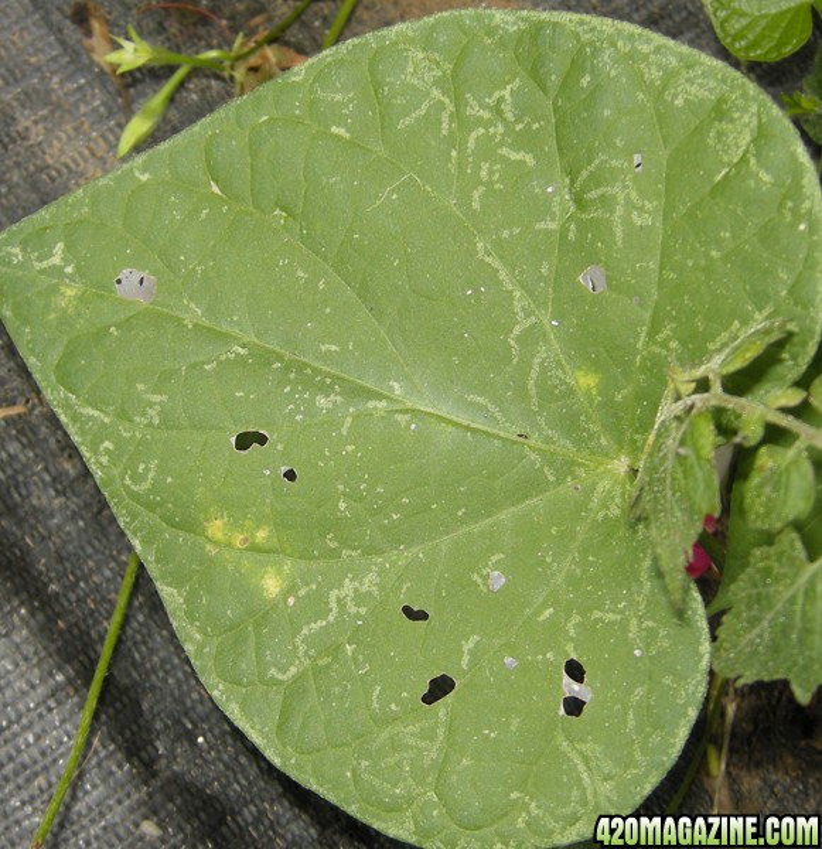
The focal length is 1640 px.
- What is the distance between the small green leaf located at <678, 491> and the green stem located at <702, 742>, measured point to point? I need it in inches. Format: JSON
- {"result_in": 3.1}
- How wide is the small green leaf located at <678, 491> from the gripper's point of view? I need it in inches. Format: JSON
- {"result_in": 0.4}
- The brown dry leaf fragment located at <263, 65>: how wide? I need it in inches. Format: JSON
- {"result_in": 0.3}
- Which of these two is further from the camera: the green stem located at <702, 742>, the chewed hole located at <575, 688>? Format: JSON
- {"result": "green stem"}
